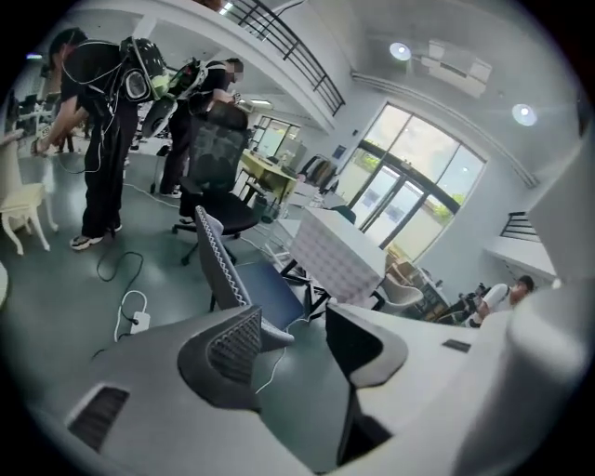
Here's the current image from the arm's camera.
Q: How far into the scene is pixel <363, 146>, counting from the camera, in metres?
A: 3.76 m.
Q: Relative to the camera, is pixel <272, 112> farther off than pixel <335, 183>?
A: Yes.
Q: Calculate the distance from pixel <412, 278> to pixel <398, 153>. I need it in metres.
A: 3.45 m.
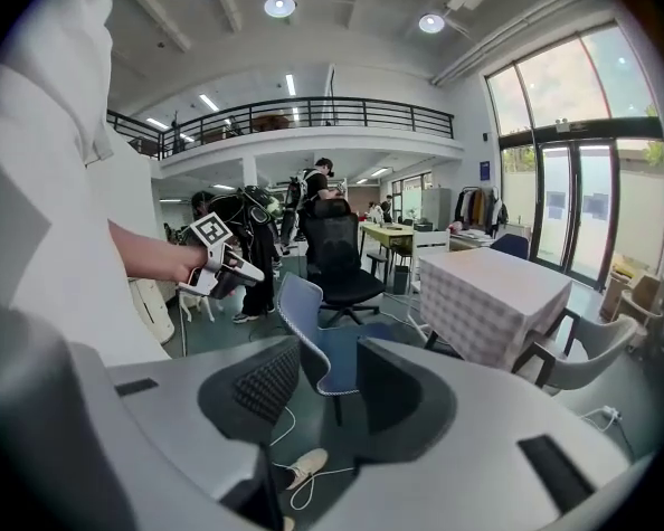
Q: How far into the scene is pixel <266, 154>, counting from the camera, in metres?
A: 3.06 m.
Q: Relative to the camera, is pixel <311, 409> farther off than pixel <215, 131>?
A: No.
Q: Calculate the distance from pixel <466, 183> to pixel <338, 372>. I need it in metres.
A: 5.19 m.
